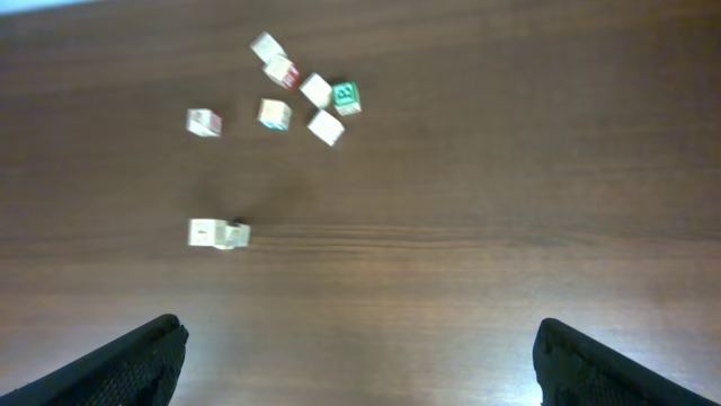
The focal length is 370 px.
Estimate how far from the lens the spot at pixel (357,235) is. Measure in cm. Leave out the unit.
48.1
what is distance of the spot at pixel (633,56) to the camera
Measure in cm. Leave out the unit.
45.4
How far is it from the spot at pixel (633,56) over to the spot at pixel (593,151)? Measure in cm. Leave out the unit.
13.2
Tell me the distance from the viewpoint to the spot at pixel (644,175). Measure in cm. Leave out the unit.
43.5
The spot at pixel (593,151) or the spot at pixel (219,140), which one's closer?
spot at pixel (593,151)
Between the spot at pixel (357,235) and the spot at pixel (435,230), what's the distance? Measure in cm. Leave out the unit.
10.0
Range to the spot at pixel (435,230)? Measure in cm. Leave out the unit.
46.6
